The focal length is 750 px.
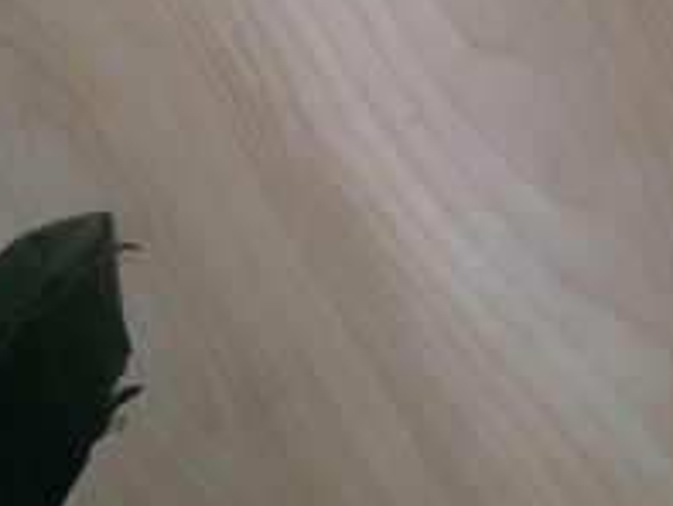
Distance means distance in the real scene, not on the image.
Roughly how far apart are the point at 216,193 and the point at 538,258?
94 mm

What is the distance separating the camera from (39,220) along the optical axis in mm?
203

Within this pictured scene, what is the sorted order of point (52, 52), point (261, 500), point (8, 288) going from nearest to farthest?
point (8, 288), point (52, 52), point (261, 500)

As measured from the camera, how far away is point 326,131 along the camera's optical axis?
20.7 centimetres

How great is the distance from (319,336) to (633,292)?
9.5 cm

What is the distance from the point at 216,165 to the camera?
0.674 ft

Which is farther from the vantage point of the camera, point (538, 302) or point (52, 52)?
point (538, 302)

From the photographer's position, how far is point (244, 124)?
8.06 inches

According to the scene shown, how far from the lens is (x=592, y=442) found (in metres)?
0.23

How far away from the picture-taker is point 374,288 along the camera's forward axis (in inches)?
8.41

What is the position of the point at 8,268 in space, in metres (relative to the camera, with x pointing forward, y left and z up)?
(0.082, 0.036, -0.002)

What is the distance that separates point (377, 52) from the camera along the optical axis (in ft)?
0.67

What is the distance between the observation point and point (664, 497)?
23.0cm

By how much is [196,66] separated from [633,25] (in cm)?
12.6

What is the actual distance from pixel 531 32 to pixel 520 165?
0.04m

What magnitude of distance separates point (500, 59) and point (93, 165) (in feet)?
0.39

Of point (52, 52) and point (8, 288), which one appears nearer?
point (8, 288)

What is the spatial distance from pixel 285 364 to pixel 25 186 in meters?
0.09

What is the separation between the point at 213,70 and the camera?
0.20 metres

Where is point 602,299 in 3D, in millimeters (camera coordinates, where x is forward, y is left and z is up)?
(220, -79, -14)

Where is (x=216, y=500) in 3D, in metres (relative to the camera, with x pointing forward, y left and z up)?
(0.217, 0.034, -0.070)

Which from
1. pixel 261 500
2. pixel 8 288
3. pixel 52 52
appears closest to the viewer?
pixel 8 288
